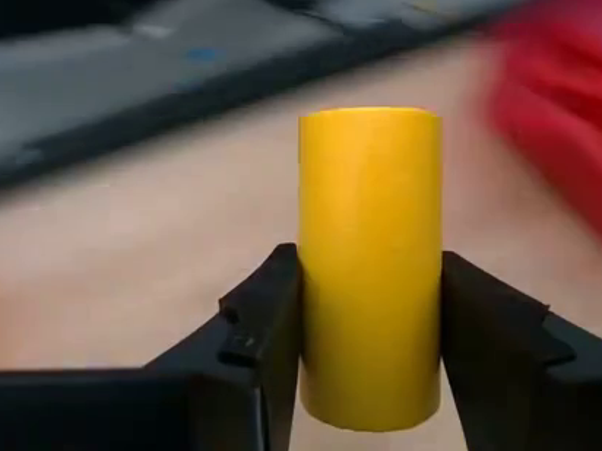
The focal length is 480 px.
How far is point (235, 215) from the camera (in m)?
0.329
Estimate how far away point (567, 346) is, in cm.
6.4
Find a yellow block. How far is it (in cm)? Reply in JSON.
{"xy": [370, 245], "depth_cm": 8.6}
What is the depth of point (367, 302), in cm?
8.6
